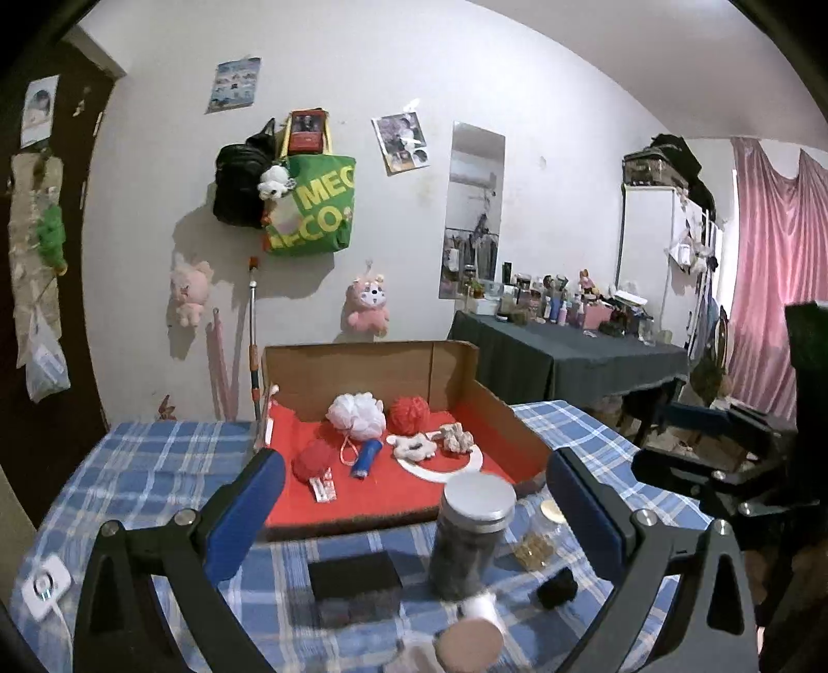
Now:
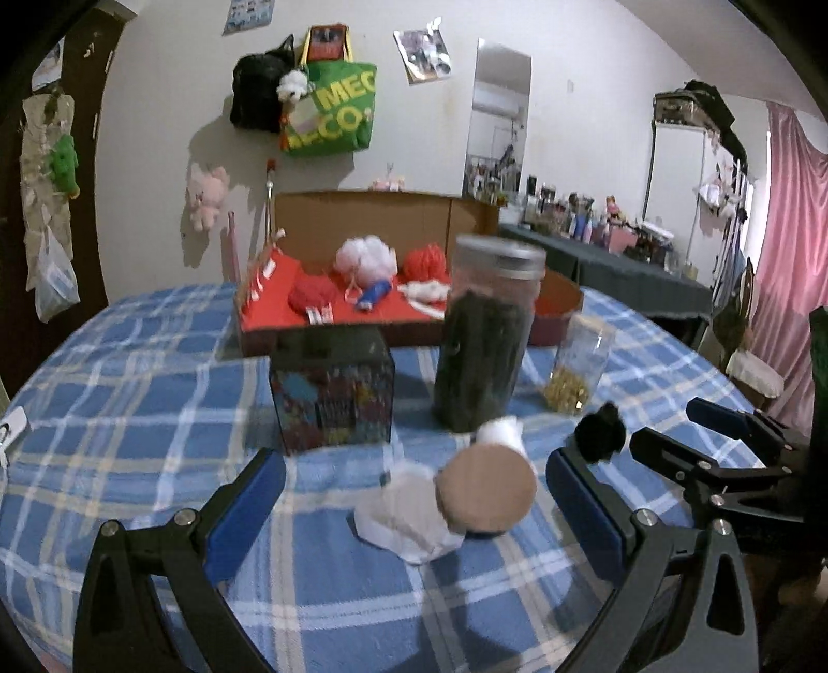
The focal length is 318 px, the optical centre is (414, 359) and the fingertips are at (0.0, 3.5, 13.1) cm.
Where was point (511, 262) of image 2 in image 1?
[487, 522]
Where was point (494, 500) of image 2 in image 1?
[476, 657]
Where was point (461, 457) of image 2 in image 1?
[452, 630]
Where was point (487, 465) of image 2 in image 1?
[471, 636]
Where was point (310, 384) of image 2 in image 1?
[344, 603]
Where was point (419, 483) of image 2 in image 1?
[424, 648]
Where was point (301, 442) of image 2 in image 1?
[337, 624]
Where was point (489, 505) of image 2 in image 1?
[472, 660]
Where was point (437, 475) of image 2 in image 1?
[435, 640]
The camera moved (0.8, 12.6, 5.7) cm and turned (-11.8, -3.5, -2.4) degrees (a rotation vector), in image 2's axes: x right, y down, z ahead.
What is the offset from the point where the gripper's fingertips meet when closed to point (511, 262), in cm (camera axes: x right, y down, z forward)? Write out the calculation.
In image 1: (487, 522)
Lens distortion: too large to triangulate
Depth by eye ~ 15.9 cm
Right of the camera ~ 5.2 cm
Down from the camera ~ -5.2 cm
From the fingertips = (right, down, depth) - fingertips = (5.2, -5.2, 15.9) - (0.0, 3.5, 13.1) = (5.2, -8.7, 2.8) cm
Would the fingertips close on that exact spot? no
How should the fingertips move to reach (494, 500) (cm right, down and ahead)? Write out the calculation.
In image 1: (476, 657)
Lens distortion: too large to triangulate
Depth by eye ~ 15.3 cm
Right of the camera ~ 4.2 cm
Down from the camera ~ 7.5 cm
From the fingertips = (right, down, depth) - fingertips = (4.2, 7.5, 15.3) - (0.0, 3.5, 13.1) = (4.2, 4.0, 2.2) cm
Would the fingertips close on that exact spot? no
